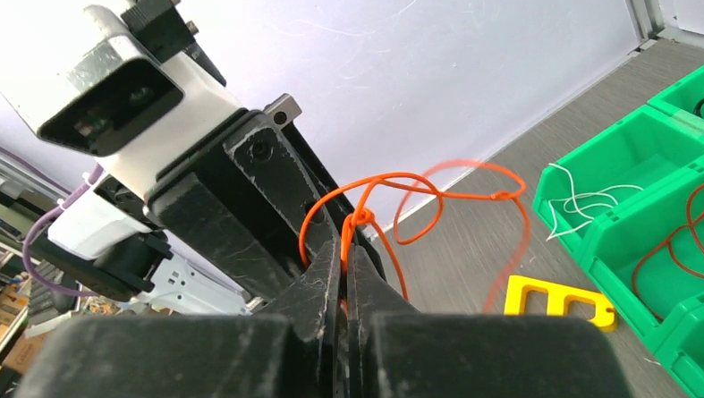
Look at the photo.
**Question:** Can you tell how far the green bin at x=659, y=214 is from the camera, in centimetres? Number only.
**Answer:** 40.7

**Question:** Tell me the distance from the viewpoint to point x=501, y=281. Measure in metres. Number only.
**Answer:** 0.549

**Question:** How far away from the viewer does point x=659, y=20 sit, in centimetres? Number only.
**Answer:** 65.9

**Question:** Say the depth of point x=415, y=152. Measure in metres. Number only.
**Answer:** 0.792

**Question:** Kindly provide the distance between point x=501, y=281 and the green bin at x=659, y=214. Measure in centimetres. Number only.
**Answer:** 20.8

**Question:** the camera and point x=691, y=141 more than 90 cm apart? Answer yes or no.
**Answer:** No

